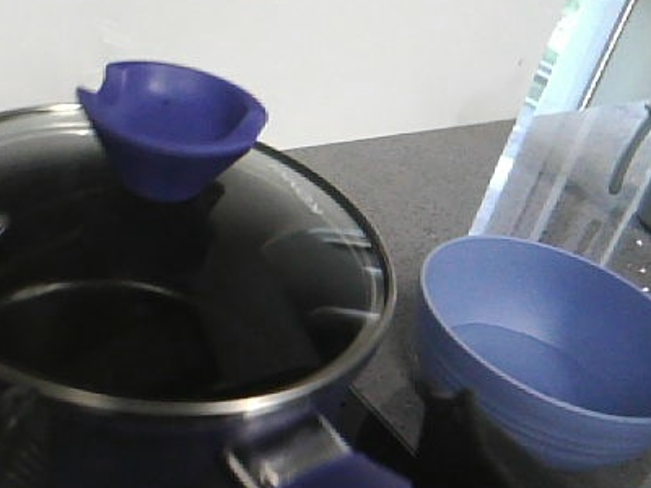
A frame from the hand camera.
Hey, is the light-blue bowl seen at (573, 360) within 30 cm of your fingertips right now? (yes/no)
No.
